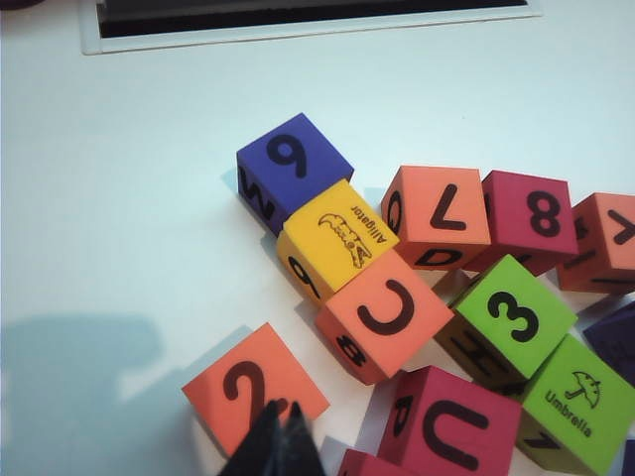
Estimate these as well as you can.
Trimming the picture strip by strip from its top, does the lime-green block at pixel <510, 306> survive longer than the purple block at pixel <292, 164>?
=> yes
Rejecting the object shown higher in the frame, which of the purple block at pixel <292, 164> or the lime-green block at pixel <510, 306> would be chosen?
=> the lime-green block
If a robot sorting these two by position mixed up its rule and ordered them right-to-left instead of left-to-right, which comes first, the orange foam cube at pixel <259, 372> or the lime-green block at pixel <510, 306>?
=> the lime-green block
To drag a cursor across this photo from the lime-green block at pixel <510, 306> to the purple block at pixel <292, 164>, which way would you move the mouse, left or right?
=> left
